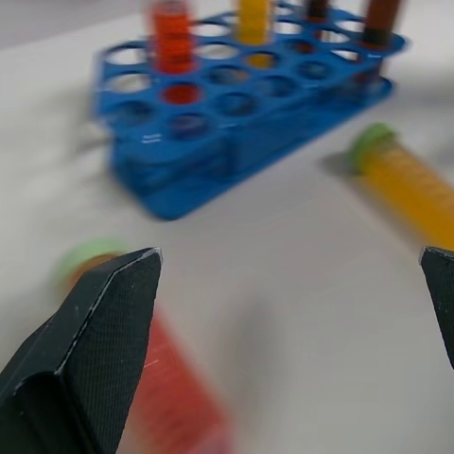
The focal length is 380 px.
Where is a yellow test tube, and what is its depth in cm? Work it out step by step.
Position in the image: (439, 213)
Opposite edges: (411, 226), (449, 184)
Size in the image = √((449 - 411)² + (226 - 184)²) = 57 px
True size ≈ 3.1 cm
Depth = focal length × true size / size in the image = 380 × 3.1 / 57 = 20.7 cm
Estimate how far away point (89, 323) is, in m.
0.063
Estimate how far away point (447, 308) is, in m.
0.089
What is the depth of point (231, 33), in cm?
28.5
